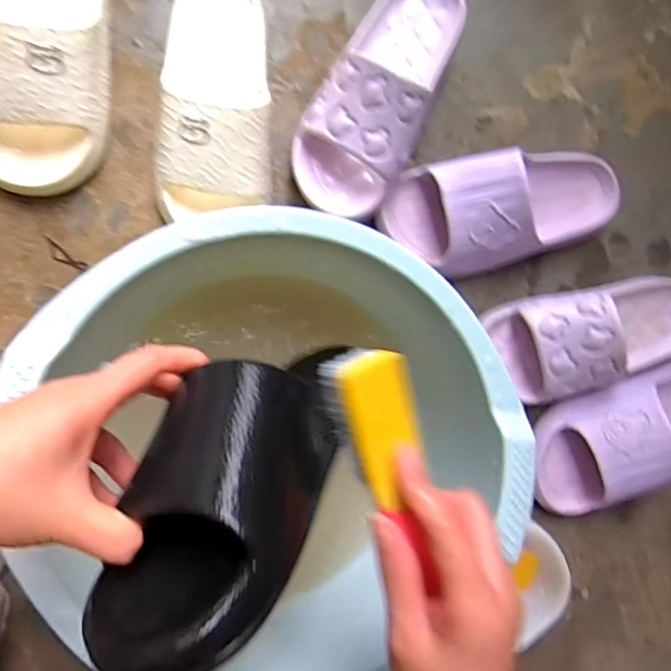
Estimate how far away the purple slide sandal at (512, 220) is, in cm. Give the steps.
Endpoints: (381, 230), (617, 177)
Physical size ≈ 24.2 cm
Size in pixels = √((617 - 381)² + (230 - 177)²) = 242 px
Focal length ≈ 520 px
Distance from the camera = focal length × physical size / size in pixels = 520 × 24.2 / 242 = 52.0 cm
